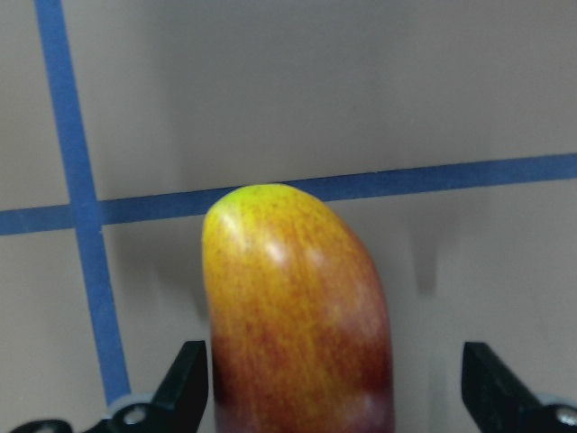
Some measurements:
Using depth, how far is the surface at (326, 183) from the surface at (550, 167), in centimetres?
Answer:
9.2 cm.
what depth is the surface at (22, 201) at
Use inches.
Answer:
6.7 in.
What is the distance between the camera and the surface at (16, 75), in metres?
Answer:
0.161 m.
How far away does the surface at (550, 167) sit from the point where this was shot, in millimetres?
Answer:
173 mm.
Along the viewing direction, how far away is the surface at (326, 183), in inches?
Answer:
6.8 in.
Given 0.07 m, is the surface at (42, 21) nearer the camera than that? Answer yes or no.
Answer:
No.
